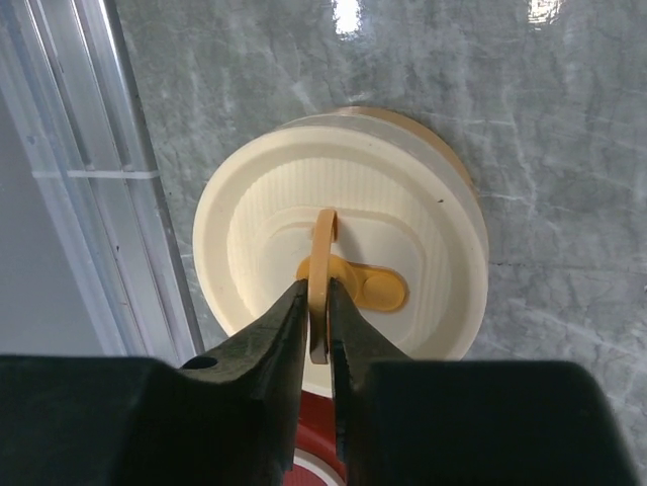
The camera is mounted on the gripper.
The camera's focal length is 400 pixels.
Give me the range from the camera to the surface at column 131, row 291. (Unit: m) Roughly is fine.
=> 0.28 m.
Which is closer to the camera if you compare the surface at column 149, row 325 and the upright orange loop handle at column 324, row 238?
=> The closer one is the upright orange loop handle at column 324, row 238.
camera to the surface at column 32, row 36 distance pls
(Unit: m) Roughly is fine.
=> About 0.22 m from the camera.
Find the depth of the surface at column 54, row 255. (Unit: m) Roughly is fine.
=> Approximately 0.29 m.
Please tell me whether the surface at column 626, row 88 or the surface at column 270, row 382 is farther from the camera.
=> The surface at column 626, row 88, by depth.
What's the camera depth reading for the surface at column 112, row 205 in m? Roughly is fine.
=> Around 0.25 m.
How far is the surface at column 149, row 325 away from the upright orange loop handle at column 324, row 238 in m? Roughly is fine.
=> Just about 0.21 m.
